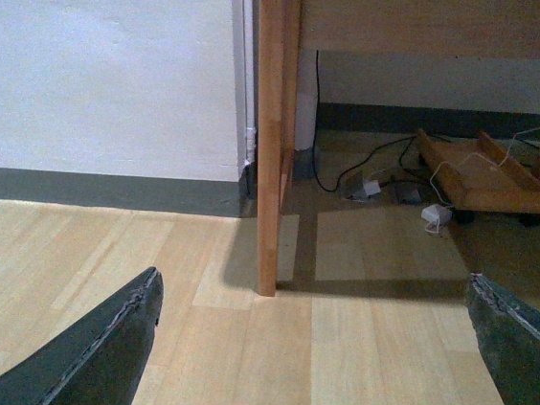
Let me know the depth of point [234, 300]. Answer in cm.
79.3
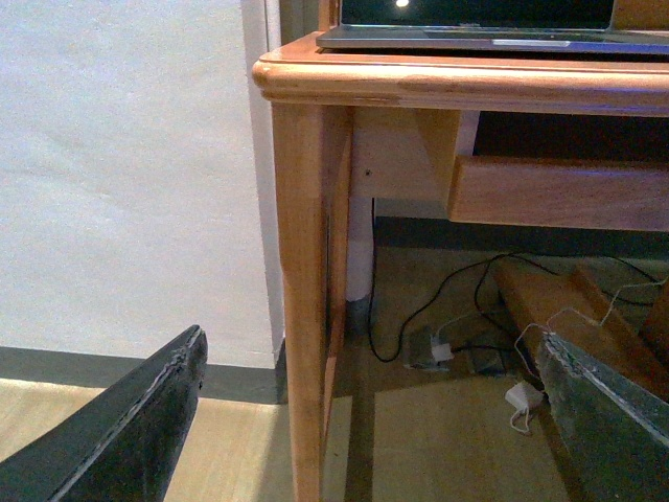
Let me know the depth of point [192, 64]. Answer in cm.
55.2
